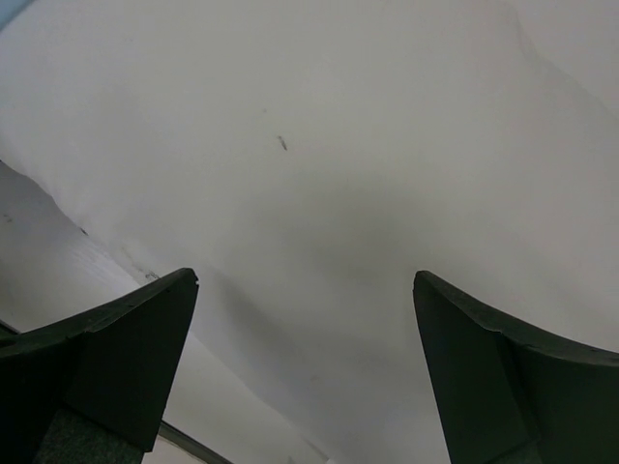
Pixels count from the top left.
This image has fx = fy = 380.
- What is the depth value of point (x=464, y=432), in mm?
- approx. 98 mm
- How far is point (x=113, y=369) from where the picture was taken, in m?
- approx. 0.091 m
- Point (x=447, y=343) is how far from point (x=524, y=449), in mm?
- approx. 40 mm
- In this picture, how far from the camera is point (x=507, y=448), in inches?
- approx. 3.0 in
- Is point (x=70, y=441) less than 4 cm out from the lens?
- no
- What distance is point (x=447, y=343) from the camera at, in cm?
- approx. 11.1 cm
